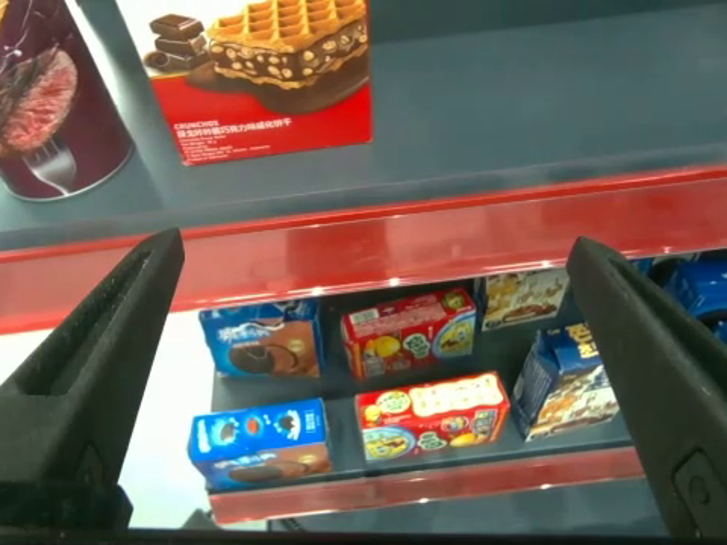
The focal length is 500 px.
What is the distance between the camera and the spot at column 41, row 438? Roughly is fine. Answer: The camera is 7 centimeters from the spot at column 41, row 438.
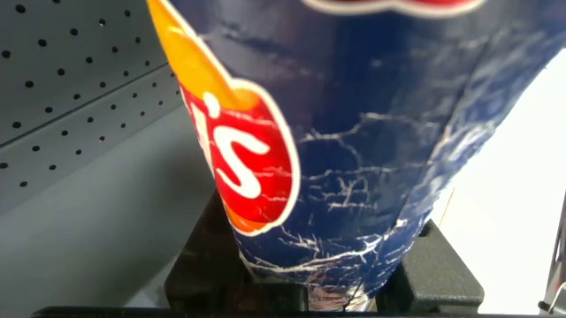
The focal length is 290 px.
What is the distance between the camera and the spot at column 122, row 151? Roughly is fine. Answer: The camera is 31 centimeters from the spot at column 122, row 151.
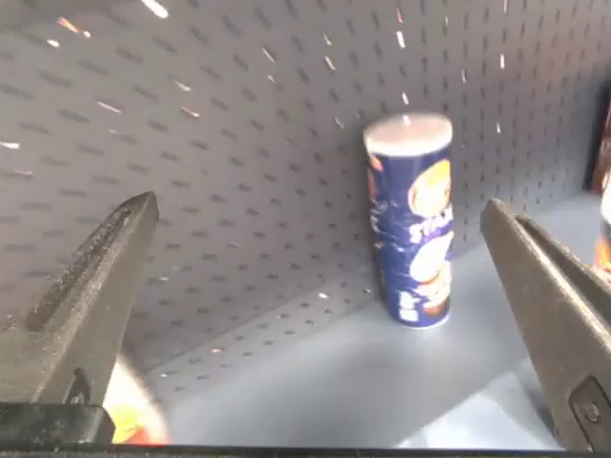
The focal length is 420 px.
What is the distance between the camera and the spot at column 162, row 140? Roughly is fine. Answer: The camera is 31 centimeters from the spot at column 162, row 140.
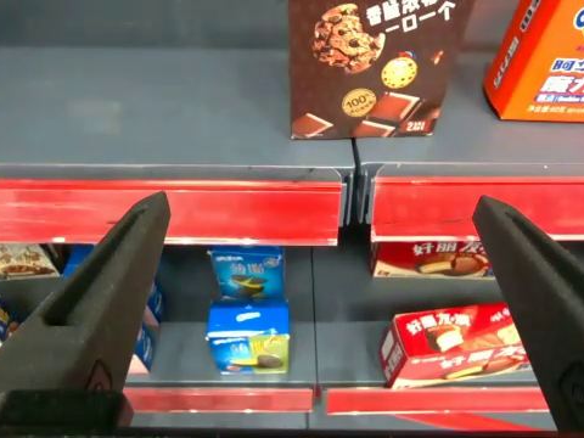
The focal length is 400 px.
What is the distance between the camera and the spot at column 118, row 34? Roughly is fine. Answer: The camera is 33 centimeters from the spot at column 118, row 34.
